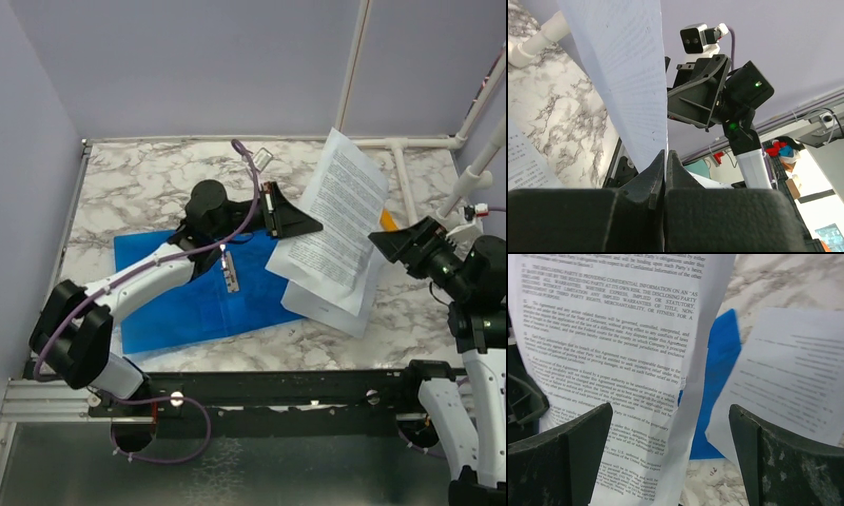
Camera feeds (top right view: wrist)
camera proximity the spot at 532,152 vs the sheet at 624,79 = the sheet at 624,79
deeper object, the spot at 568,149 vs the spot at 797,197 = the spot at 797,197
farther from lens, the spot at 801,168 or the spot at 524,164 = the spot at 801,168
